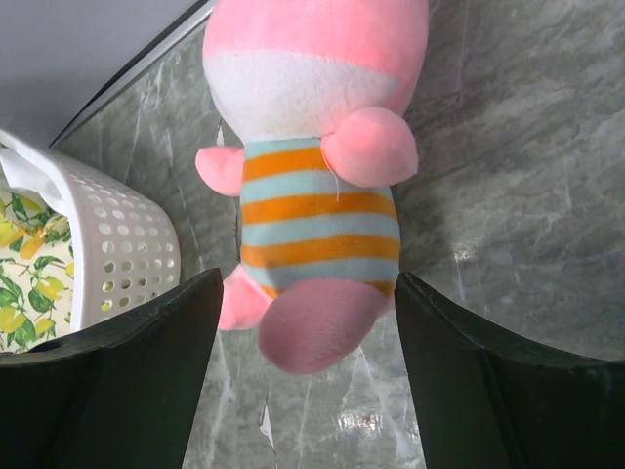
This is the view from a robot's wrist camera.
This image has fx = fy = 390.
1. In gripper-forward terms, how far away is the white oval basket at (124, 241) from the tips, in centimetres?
I'd say 6.6 cm.
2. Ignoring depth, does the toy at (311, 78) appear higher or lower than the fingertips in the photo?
In the photo, the toy at (311, 78) appears higher than the fingertips.
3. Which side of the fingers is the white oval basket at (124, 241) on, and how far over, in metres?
It comes to 0.118 m to the left.
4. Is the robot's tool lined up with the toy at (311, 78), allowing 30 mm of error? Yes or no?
no
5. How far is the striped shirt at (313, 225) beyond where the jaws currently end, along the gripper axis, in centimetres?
Looks like 1.3 cm.
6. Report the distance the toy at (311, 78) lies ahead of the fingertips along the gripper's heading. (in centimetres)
Roughly 4.0 cm.
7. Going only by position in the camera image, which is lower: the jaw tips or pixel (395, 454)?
Pixel (395, 454) is lower in the camera image.
